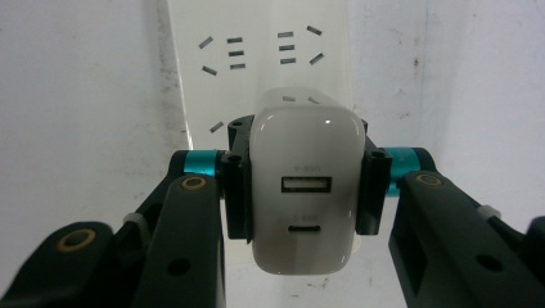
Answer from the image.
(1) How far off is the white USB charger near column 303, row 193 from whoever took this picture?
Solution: 8.9 centimeters from the camera.
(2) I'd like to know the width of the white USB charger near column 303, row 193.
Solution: The white USB charger near column 303, row 193: about 3.4 centimeters.
